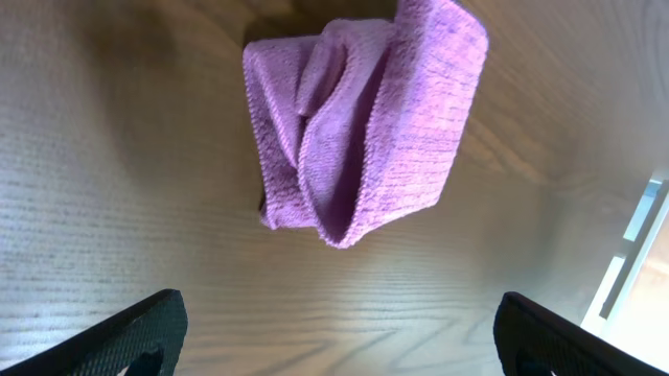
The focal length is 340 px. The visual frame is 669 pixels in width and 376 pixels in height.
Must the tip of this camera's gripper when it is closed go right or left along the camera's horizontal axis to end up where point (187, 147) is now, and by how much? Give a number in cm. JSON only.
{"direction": "left", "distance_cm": 7.3}

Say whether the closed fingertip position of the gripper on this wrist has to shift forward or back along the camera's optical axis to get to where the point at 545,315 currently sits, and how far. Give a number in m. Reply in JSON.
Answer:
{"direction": "back", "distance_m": 0.019}

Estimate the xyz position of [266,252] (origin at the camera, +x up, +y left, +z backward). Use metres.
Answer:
(-0.040, 0.045, -0.215)

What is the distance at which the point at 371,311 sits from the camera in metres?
0.300

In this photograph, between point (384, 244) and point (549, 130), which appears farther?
point (549, 130)

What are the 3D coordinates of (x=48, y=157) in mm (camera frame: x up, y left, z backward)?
(13, 118, -138)

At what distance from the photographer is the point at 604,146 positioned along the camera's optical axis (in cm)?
51.0

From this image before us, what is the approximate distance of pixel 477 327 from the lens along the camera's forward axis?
44.7 cm

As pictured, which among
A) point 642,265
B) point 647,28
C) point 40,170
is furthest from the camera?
point 642,265

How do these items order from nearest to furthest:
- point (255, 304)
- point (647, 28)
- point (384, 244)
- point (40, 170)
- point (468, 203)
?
point (40, 170) → point (255, 304) → point (384, 244) → point (468, 203) → point (647, 28)

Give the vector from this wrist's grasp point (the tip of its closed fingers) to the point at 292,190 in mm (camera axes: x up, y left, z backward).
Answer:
(33, 22, -80)

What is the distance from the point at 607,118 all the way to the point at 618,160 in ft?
0.454

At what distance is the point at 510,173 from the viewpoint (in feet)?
1.203

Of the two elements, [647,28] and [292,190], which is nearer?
[292,190]

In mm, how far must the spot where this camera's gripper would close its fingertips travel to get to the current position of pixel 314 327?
185

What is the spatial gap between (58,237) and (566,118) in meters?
0.484

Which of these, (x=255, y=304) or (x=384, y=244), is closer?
(x=255, y=304)

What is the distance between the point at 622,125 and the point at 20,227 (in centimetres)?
70.6

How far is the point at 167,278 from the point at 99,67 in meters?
0.109

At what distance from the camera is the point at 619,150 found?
0.559m

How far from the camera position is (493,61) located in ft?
0.940

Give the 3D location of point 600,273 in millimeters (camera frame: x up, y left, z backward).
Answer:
(-190, -594, -755)

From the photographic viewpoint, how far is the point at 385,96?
156mm

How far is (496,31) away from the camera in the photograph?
276mm

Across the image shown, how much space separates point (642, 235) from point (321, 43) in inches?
46.77

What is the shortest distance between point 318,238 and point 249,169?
0.074 meters

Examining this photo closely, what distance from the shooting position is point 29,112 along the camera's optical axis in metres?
0.130
